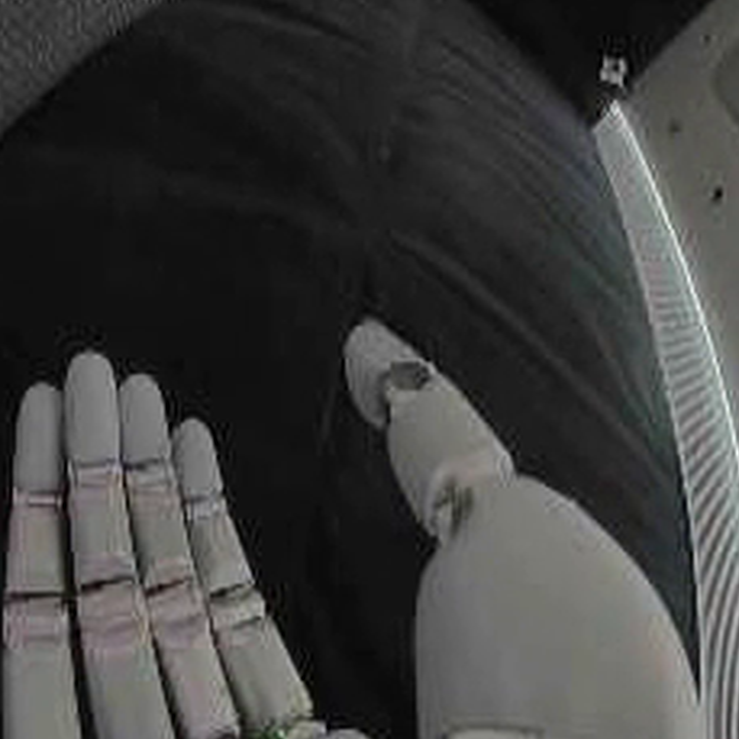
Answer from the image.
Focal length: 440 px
the surface at [27, 88] depth (m): 0.2
the surface at [656, 298] camera range (m): 2.1
the surface at [79, 53] depth (from camera) (m): 0.3
distance camera to the surface at [630, 211] (m): 2.6
true distance the surface at [656, 298] to the surface at [27, 88] (m): 2.6
Euclidean distance the surface at [630, 211] to the surface at [79, 53] (m): 3.0
